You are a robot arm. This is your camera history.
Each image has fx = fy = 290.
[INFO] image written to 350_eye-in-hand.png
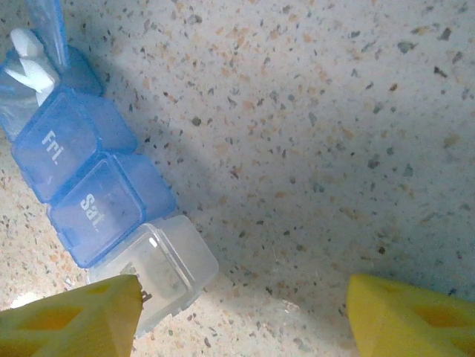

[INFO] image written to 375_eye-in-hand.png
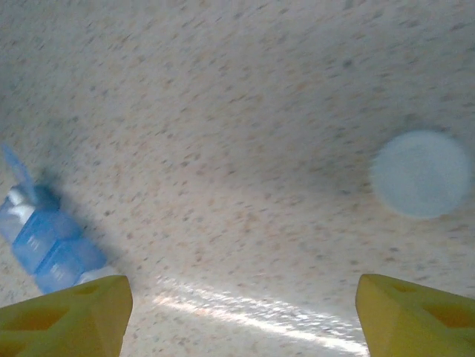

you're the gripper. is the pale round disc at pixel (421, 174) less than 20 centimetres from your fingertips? yes
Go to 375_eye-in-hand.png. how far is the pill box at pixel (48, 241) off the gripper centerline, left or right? left 13.1 centimetres
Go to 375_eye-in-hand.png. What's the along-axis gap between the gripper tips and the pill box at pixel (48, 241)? about 8.8 centimetres
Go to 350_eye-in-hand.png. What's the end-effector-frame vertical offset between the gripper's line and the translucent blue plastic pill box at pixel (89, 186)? up 2.6 centimetres
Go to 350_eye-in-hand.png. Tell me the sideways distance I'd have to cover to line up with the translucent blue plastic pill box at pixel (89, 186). left 5.4 centimetres
